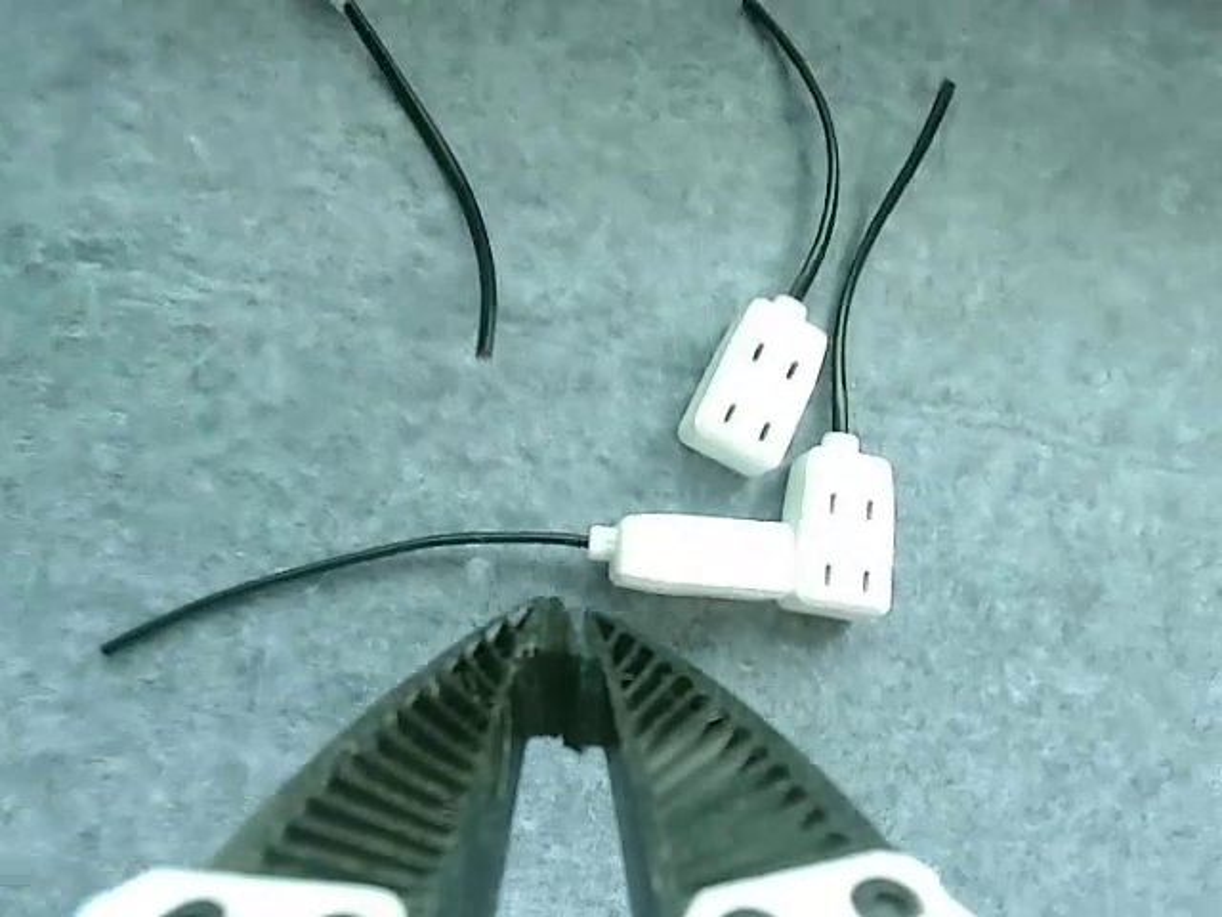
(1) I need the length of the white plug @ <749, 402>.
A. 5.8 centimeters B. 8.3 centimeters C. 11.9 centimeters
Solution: A
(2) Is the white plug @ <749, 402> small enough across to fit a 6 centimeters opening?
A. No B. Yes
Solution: B
